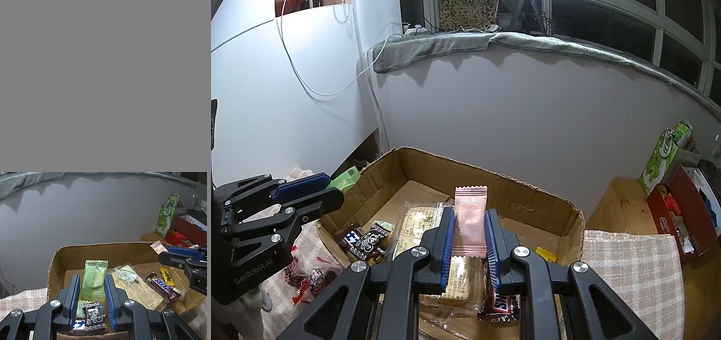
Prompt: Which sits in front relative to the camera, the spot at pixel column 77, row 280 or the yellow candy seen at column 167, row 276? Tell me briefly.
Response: The spot at pixel column 77, row 280, I think.

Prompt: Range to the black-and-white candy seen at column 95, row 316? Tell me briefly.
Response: Its depth is about 0.177 metres.

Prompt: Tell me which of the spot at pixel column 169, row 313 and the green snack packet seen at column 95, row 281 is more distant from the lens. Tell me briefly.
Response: Farther: the green snack packet seen at column 95, row 281

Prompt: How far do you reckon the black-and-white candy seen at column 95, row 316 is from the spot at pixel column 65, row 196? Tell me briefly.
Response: Estimated: 0.513 metres.

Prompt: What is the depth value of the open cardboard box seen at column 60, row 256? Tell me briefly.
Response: It's about 0.251 metres away.

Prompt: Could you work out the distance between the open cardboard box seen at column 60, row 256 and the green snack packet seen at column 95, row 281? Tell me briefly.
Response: The distance is about 0.151 metres.

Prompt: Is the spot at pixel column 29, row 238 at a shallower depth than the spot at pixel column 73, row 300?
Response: Nope.

